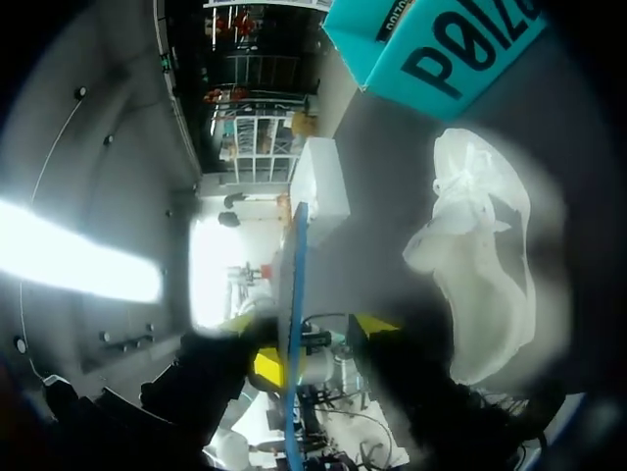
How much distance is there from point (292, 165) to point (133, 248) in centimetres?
390.0

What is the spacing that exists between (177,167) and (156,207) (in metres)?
1.10

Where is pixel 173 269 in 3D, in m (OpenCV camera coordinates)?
(-3.203, 0.761, 4.228)

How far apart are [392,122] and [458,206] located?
0.30 metres

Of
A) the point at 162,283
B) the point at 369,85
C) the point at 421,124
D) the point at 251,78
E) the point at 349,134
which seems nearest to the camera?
the point at 369,85

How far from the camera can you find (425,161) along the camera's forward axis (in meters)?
0.29

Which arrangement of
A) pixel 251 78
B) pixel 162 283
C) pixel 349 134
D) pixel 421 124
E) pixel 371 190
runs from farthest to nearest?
pixel 251 78 > pixel 162 283 > pixel 349 134 > pixel 371 190 > pixel 421 124

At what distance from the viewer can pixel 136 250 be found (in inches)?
108.11

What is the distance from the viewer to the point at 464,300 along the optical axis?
160 mm

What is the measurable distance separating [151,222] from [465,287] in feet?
14.58

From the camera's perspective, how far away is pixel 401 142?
346 mm

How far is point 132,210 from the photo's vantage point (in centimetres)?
256.7

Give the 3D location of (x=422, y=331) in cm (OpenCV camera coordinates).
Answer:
(21.0, 16.9, 30.4)

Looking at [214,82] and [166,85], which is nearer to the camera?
[166,85]

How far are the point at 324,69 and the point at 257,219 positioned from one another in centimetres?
379.4

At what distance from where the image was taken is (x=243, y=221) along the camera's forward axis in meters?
5.05

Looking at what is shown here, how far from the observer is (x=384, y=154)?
40.5cm

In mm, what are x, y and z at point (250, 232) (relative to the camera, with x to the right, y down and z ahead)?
(-1399, -143, 5033)

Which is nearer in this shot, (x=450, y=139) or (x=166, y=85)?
(x=450, y=139)

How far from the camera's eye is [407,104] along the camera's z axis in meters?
0.20

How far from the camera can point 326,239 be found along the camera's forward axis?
31.63 inches

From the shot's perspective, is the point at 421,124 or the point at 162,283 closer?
the point at 421,124

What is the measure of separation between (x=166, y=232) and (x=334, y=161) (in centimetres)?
452.3
